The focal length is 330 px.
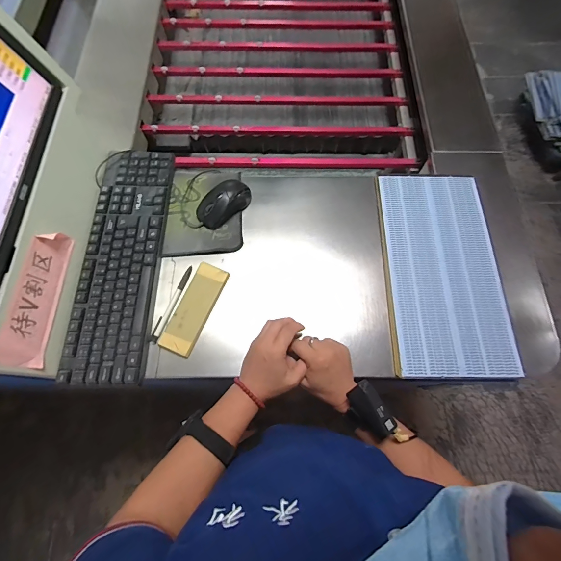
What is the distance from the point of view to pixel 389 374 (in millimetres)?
519

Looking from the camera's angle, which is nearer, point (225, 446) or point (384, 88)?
point (225, 446)

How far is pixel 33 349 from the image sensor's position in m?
0.467

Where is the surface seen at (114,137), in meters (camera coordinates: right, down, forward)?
(-0.371, -0.320, 0.737)

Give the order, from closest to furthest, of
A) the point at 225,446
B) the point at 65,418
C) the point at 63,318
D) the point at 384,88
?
the point at 225,446
the point at 63,318
the point at 384,88
the point at 65,418

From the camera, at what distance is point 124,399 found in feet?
4.443

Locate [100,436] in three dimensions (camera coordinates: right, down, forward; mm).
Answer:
(-721, 625, 1321)

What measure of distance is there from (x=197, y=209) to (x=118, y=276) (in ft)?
0.595

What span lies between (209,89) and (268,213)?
2.356ft

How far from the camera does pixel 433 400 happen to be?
1380 millimetres

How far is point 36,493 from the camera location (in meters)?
1.300

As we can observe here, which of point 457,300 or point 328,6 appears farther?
point 328,6

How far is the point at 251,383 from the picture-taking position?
0.467 m

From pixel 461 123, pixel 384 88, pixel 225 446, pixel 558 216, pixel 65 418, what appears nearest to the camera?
pixel 225 446

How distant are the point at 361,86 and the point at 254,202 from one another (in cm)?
72.6

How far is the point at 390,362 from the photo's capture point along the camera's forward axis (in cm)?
51.9

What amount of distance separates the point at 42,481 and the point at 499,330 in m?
1.654

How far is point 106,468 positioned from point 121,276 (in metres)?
1.152

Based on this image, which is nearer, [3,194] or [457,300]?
[3,194]

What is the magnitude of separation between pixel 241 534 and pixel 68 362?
1.359ft

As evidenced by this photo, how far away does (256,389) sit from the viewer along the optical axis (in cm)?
46.4

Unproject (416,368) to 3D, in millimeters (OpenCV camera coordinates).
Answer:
(211, 136, 513)

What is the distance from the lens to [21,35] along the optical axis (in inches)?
20.04
